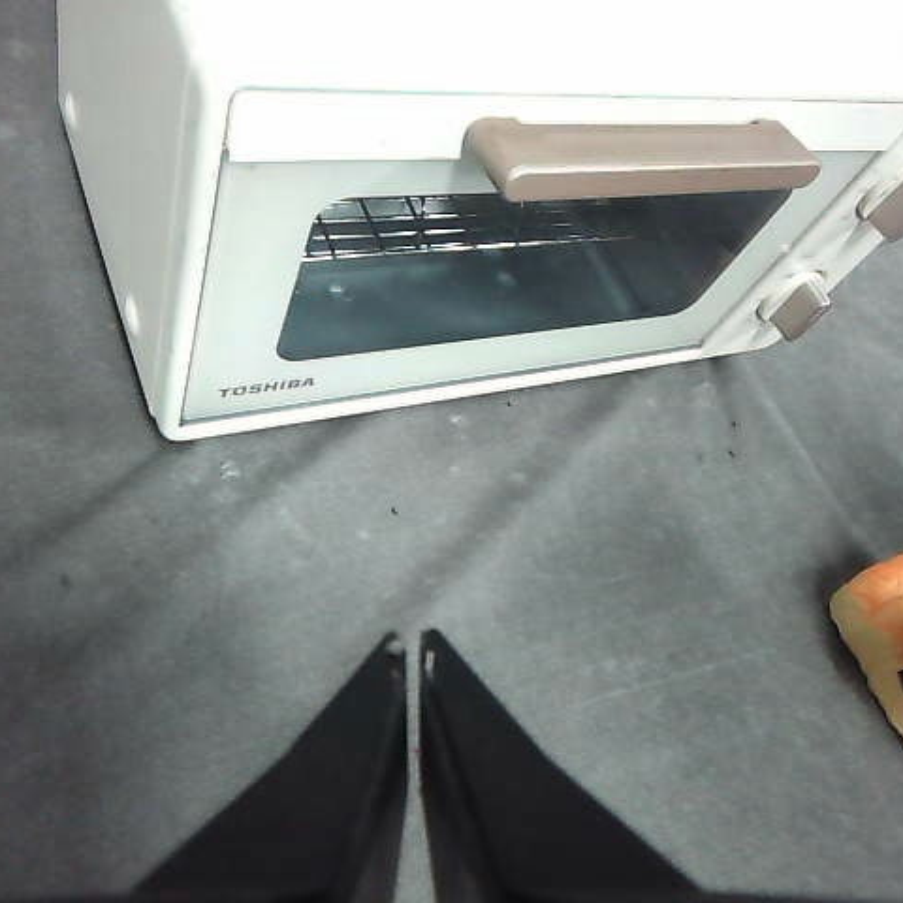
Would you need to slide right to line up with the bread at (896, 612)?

yes

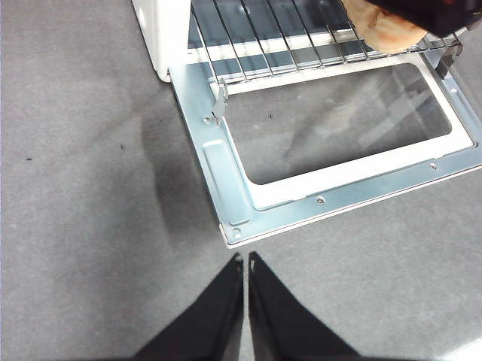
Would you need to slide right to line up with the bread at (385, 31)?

yes

